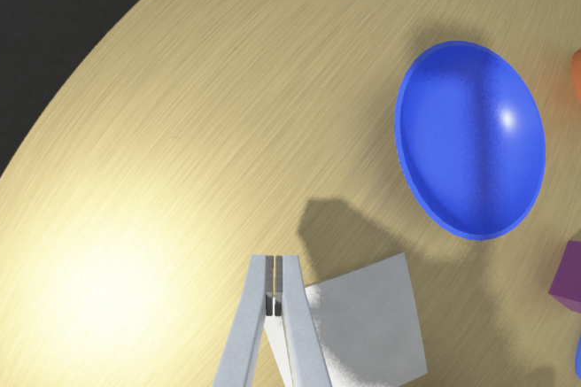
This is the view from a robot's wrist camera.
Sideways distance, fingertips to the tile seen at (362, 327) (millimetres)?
Best guess: 49 millimetres right.
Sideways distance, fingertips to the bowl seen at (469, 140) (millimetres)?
Best guess: 120 millimetres right.
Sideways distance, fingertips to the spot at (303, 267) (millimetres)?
Best guess: 15 millimetres right.
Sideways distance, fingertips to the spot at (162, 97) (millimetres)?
Best guess: 63 millimetres left.
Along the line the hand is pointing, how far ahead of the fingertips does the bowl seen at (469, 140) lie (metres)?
About 0.082 metres along the axis.
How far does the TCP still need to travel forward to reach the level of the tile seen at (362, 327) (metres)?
About 0.005 metres along the axis.
